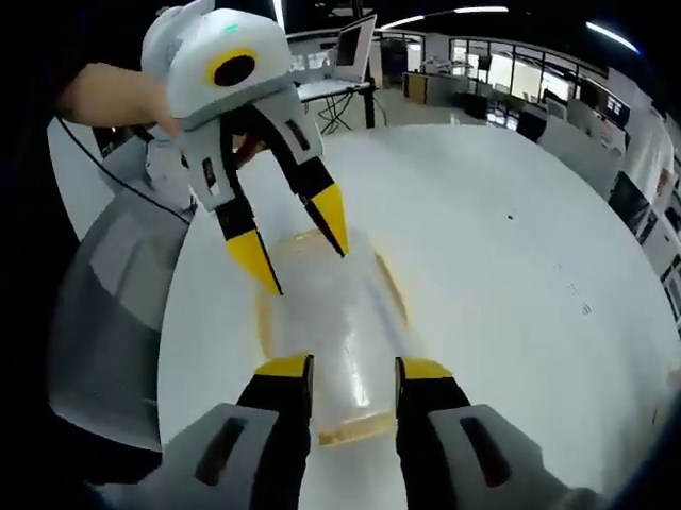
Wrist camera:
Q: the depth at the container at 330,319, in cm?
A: Estimated at 23.8 cm.
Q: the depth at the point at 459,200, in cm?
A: Estimated at 35.4 cm.
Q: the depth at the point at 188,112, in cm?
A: Estimated at 8.2 cm.
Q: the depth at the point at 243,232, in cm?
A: Estimated at 12.9 cm.
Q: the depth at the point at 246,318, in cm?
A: Estimated at 24.4 cm.
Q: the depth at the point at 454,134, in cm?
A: Estimated at 59.3 cm.
